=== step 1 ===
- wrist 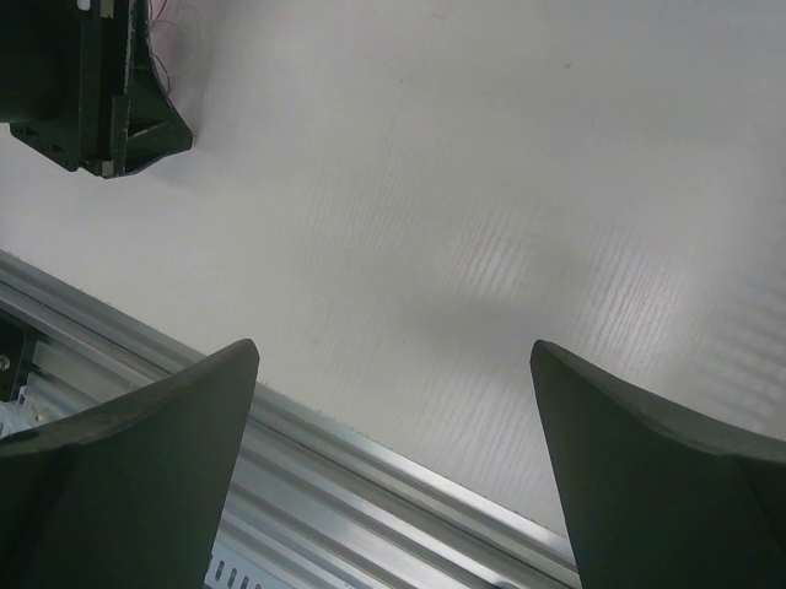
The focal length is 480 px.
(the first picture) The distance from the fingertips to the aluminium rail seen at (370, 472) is 20.0 cm.
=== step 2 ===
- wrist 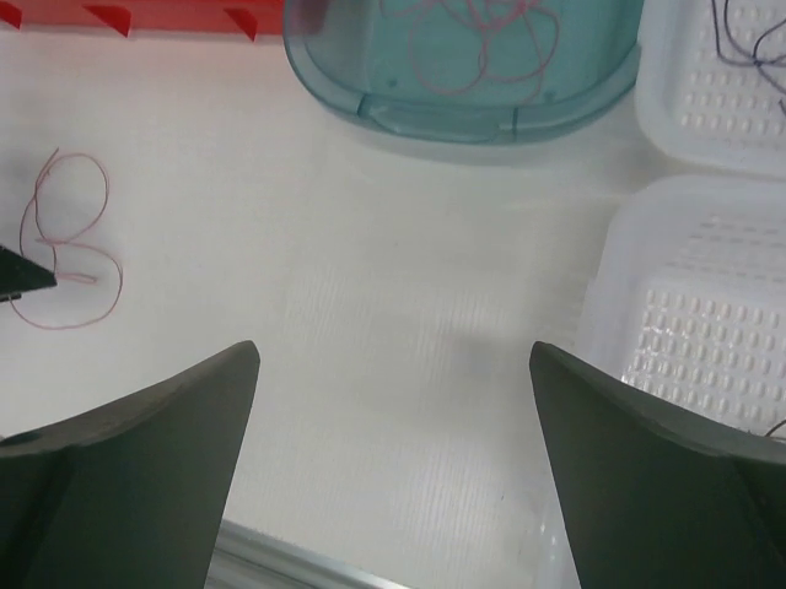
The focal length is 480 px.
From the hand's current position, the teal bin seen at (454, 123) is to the right.
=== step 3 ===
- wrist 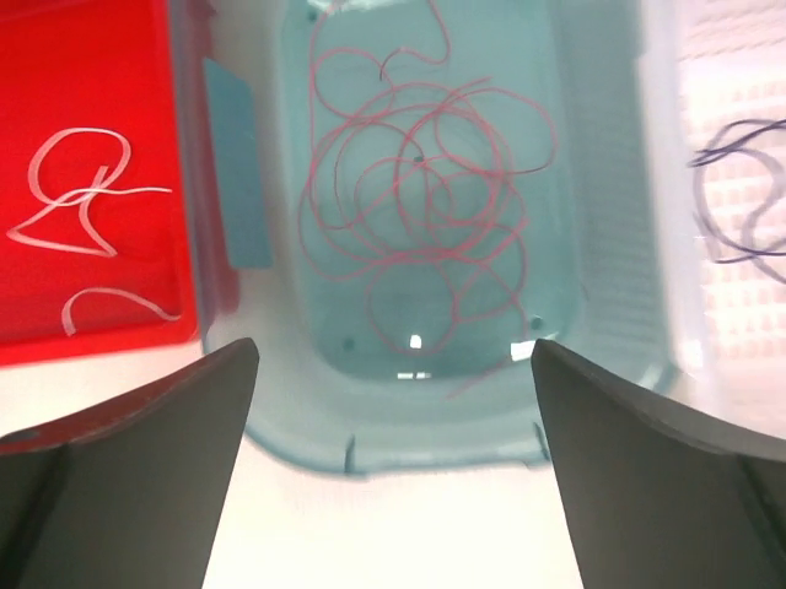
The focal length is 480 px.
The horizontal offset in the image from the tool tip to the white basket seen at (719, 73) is 20.8 cm right.
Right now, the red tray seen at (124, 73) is 35.6 cm from the gripper tips.
